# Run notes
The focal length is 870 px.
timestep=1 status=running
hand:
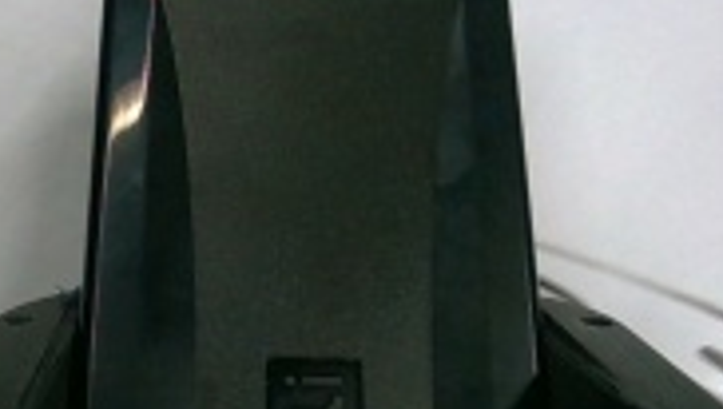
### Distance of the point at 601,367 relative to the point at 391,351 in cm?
2 cm

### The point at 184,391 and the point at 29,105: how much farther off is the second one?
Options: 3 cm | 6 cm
6 cm

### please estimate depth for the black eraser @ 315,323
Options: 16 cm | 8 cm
8 cm

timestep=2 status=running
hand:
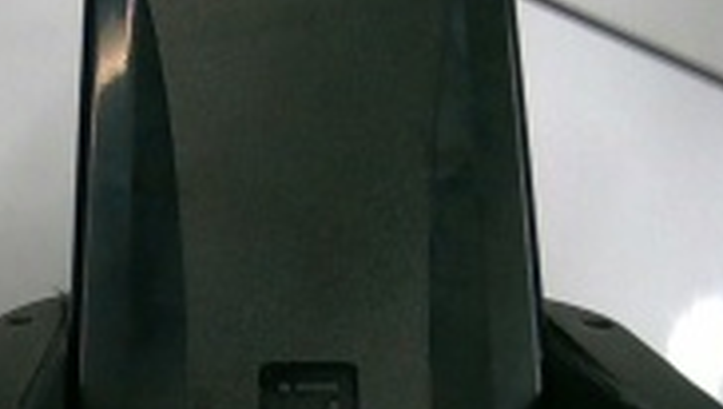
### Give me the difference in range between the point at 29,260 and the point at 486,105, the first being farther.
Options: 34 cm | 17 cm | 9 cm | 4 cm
9 cm

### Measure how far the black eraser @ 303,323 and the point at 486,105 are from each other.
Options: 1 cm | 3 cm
3 cm

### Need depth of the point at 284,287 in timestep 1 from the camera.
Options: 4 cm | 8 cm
8 cm

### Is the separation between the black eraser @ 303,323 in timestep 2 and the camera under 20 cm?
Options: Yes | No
Yes

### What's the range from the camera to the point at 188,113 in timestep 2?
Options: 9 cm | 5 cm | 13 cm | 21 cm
9 cm

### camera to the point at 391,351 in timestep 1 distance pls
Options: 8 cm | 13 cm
8 cm

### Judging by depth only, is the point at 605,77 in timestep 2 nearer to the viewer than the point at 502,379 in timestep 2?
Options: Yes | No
No

